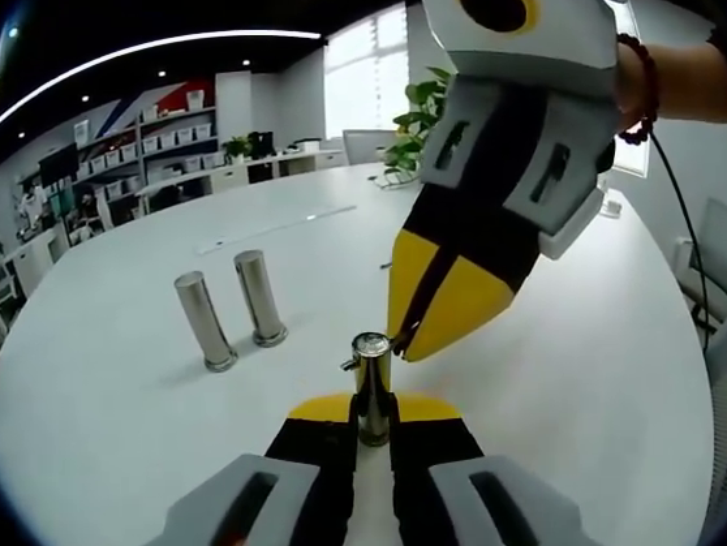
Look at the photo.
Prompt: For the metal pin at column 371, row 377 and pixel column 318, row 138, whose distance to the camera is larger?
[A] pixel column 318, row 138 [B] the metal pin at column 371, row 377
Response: [A]

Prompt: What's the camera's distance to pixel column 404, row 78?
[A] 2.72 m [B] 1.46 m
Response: [A]

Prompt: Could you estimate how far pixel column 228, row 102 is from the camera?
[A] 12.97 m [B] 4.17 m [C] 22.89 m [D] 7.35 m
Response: [B]

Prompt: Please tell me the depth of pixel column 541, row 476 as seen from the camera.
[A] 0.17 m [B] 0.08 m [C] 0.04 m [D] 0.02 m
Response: [B]

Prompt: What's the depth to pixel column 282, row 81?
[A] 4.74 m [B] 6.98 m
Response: [A]

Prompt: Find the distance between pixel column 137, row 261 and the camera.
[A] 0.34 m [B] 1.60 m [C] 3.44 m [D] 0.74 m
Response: [A]

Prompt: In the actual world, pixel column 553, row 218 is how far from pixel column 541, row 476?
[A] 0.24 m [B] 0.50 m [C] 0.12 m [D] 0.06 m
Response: [C]

